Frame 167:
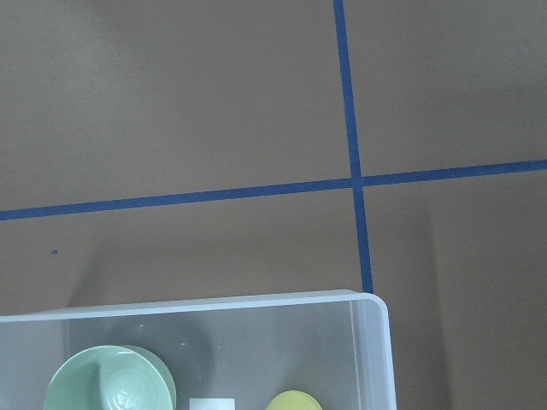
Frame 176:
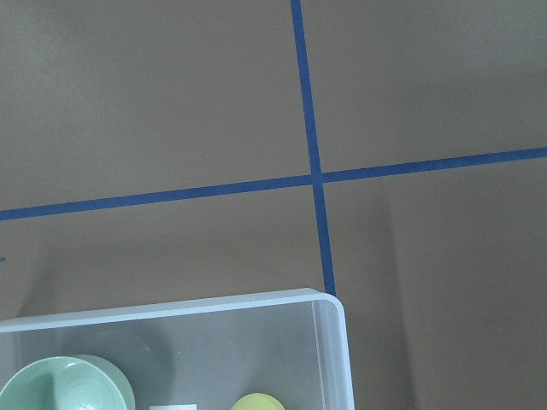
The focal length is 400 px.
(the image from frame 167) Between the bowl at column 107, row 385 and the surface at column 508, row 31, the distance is fifty-four centimetres.
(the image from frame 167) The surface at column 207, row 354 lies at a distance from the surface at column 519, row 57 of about forty-three centimetres.
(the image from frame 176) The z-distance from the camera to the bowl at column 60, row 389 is thirty-eight centimetres.
